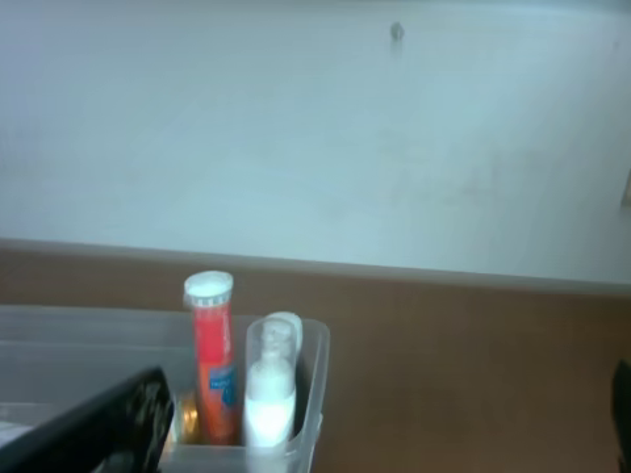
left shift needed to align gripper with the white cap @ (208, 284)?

yes

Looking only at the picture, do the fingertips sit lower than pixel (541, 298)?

Yes.

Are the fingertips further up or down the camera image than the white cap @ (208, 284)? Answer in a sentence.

The fingertips are further down in the camera image.

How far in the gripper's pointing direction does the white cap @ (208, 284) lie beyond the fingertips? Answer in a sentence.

To be level with the white cap @ (208, 284), the gripper must still advance 0.197 m.

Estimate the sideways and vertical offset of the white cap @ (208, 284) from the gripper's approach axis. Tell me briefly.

It's 0.124 m left and 0.092 m down.

